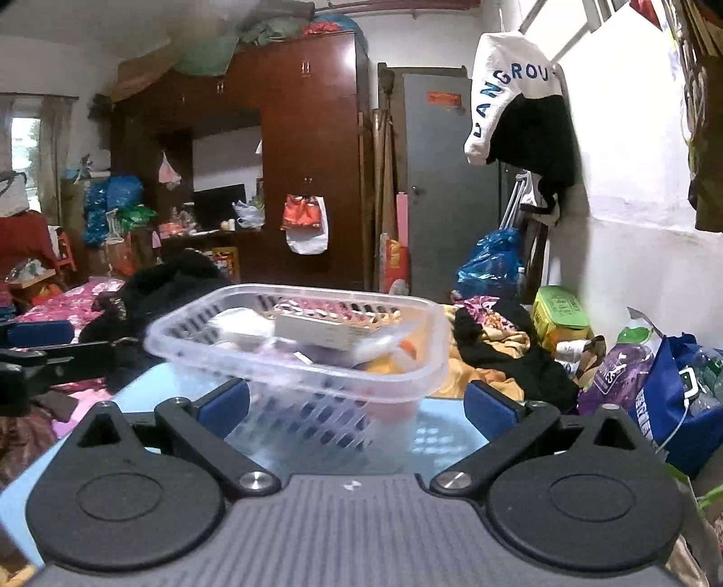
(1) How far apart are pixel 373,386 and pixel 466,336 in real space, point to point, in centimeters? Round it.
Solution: 96 cm
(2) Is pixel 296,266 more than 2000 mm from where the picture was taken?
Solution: yes
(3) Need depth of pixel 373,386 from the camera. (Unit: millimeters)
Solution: 220 mm
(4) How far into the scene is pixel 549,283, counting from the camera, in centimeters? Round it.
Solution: 140 cm
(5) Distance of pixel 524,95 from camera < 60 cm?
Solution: no
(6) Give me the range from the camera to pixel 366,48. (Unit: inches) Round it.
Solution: 92 in
